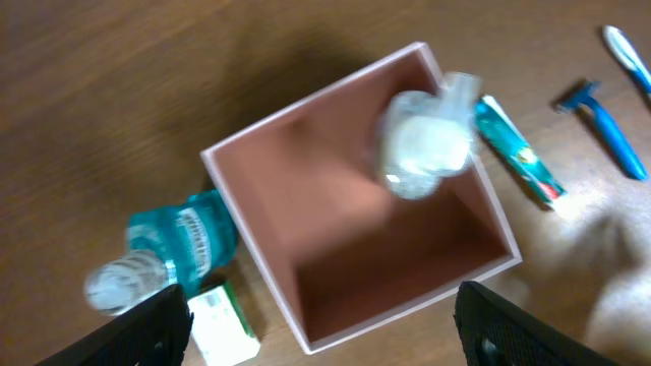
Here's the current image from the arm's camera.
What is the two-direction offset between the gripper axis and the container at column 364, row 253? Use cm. right by 4.1 cm, down by 15.4 cm
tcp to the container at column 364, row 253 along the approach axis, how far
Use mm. 219 mm
